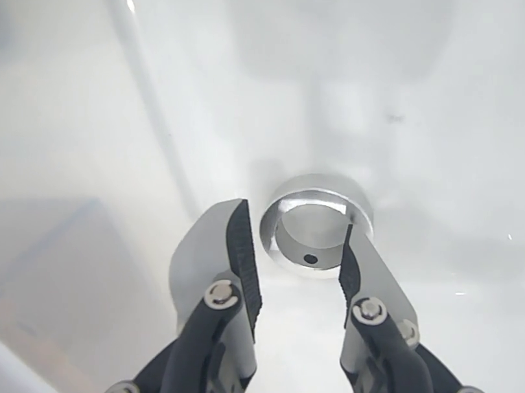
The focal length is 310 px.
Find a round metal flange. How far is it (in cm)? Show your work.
Position in the image: (310, 212)
Endpoints: (277, 262), (354, 183)
Span in pixels = √((354 - 277)² + (262 - 183)²) = 110 px
True span ≈ 5.1 cm
Distance = focal length × true span / span in pixels = 310 × 5.1 / 110 = 14.4 cm
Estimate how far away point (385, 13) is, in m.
0.095
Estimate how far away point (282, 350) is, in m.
0.221
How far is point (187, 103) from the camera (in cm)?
12.4
